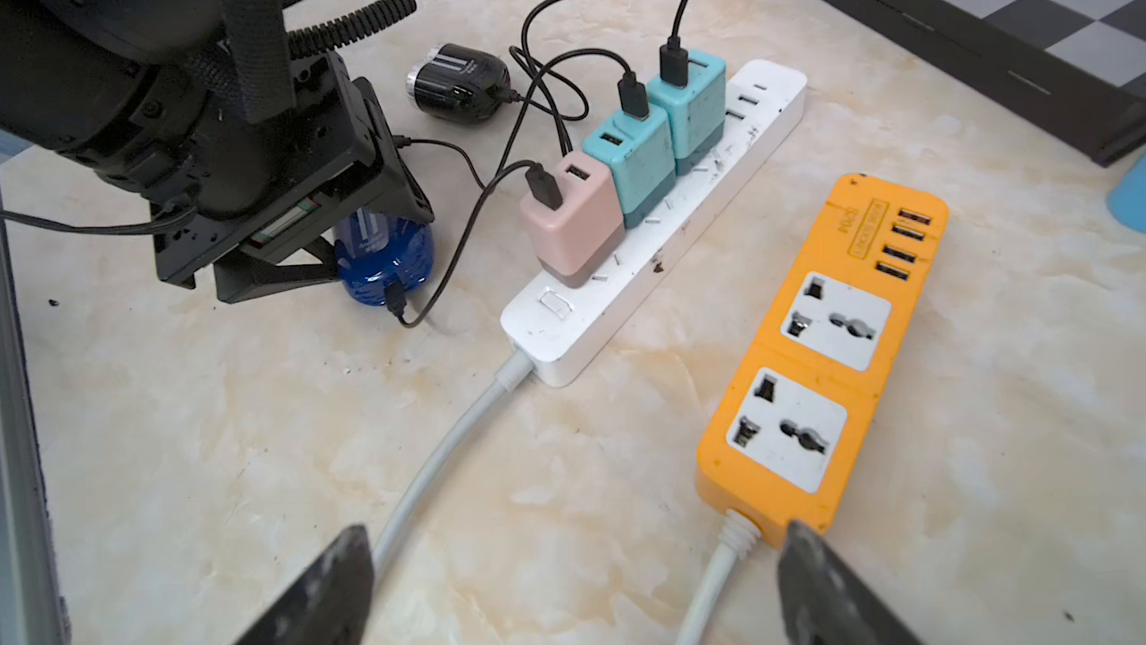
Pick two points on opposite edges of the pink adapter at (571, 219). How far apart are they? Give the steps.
Real span ~ 4.6 cm
Edge pixels: (537, 255), (612, 177)
Span in pixels = sqrt((612 - 537)**2 + (255 - 177)**2) = 108 px
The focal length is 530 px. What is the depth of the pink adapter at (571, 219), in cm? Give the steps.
Depth = focal length * real span / span in pixels = 530 * 4.6 / 108 = 22.6 cm
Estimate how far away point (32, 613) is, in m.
0.241
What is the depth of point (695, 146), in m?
0.277
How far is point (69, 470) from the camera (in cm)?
28.4
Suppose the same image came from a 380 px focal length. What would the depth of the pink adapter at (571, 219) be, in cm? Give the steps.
Depth = focal length * real span / span in pixels = 380 * 4.6 / 108 = 16.2 cm
